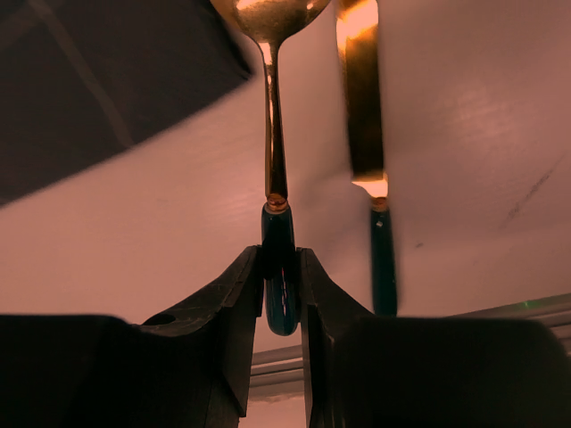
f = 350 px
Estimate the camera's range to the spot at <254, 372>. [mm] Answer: About 273 mm from the camera.
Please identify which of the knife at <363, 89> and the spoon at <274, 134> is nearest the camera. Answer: The spoon is closer to the camera.
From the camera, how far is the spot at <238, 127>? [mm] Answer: 162 mm, roughly.
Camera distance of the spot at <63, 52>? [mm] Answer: It's about 149 mm away.
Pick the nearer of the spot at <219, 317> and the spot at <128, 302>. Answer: That would be the spot at <219, 317>.
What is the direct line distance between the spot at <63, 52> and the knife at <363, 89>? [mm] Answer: Around 129 mm.
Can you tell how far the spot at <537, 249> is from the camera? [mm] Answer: Approximately 179 mm.
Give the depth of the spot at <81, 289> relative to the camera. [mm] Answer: It's 241 mm away.
